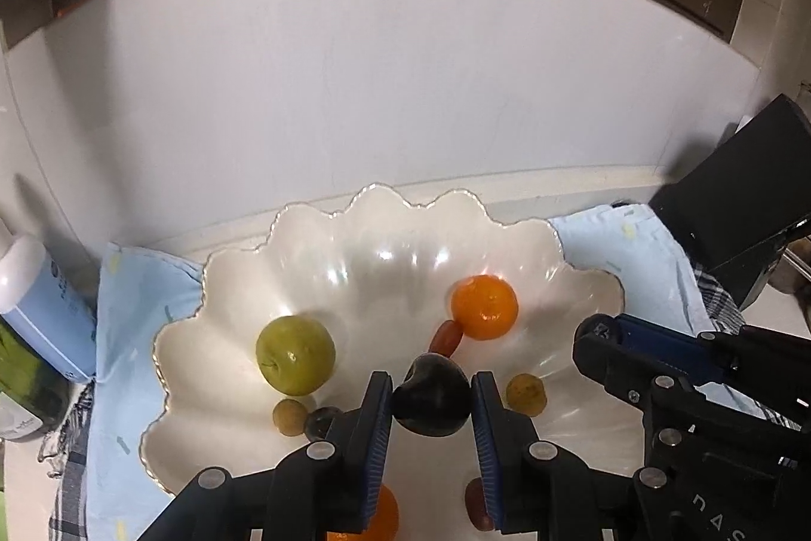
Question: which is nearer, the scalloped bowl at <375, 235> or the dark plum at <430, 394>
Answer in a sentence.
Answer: Of the scalloped bowl at <375, 235> and the dark plum at <430, 394>, the lower depth value goes to the dark plum.

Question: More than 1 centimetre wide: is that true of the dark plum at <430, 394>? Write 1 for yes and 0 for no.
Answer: 1

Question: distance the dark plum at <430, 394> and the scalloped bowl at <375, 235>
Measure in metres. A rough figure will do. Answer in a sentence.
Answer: Measured point to point, the dark plum at <430, 394> and the scalloped bowl at <375, 235> are 0.16 metres apart.

